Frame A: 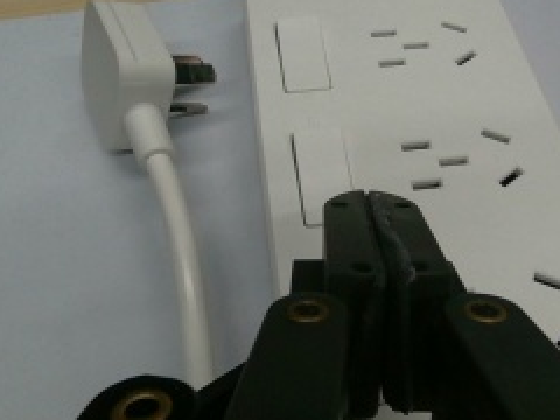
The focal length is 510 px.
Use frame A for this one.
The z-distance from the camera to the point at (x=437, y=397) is eight centimetres.
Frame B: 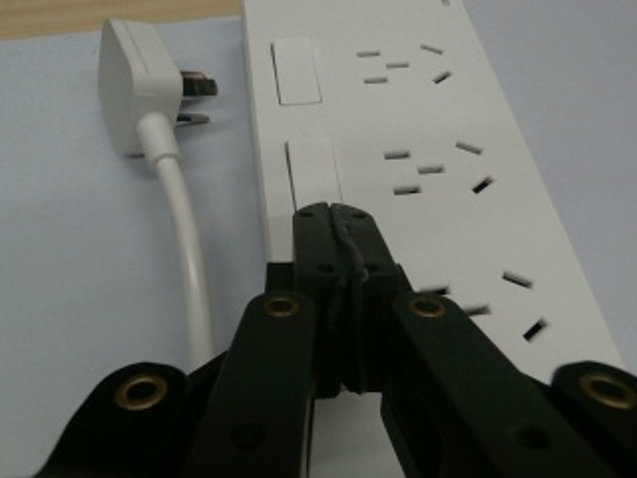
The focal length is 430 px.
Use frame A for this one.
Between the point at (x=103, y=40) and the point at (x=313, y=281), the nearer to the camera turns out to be the point at (x=313, y=281).
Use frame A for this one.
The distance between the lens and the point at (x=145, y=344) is fourteen centimetres.
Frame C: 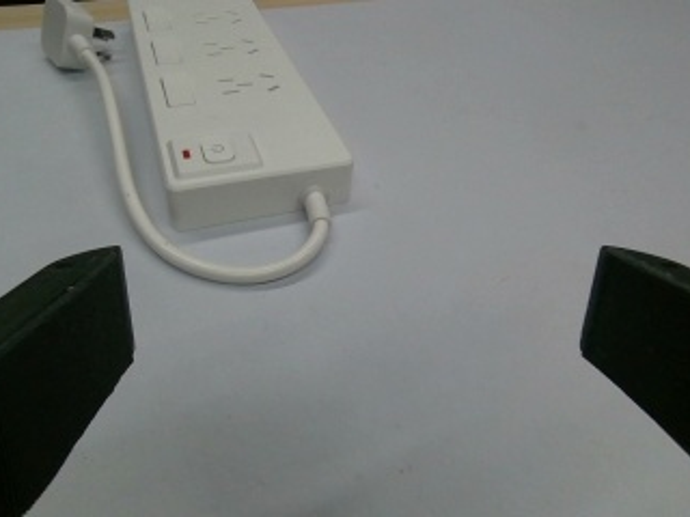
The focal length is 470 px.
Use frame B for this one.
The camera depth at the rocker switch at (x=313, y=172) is thirteen centimetres.
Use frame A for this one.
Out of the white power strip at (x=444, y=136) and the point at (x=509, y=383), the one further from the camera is the white power strip at (x=444, y=136).
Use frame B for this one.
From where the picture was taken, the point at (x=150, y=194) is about fifteen centimetres away.
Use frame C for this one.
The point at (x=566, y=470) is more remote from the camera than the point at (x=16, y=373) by ten centimetres.
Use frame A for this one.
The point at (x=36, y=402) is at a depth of thirteen centimetres.
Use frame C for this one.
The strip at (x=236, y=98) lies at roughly twenty-four centimetres from the camera.
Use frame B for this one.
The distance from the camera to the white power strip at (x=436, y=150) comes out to thirteen centimetres.
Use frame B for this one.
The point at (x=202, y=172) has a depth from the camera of fifteen centimetres.
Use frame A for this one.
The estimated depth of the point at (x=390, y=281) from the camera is eight centimetres.
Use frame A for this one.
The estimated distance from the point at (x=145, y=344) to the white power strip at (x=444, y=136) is ten centimetres.
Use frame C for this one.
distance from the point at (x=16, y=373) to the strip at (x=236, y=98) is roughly twenty-one centimetres
